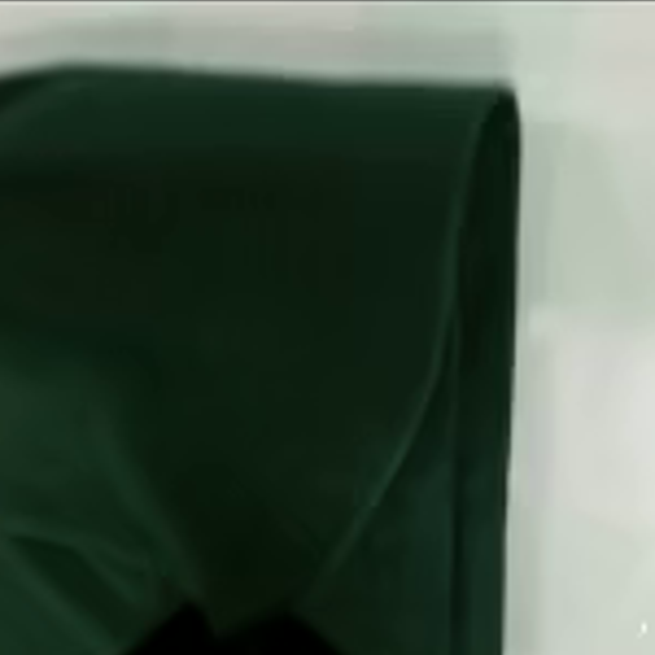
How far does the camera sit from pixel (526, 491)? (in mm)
Maybe 220 mm.
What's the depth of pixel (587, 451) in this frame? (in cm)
The camera is 21.1 cm from pixel (587, 451).
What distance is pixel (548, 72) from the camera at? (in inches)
7.4 in.
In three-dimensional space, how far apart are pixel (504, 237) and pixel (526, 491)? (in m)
Somewhere around 0.057 m.
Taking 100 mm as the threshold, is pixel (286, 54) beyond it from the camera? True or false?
True
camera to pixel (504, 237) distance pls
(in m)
Roughly 0.200 m.
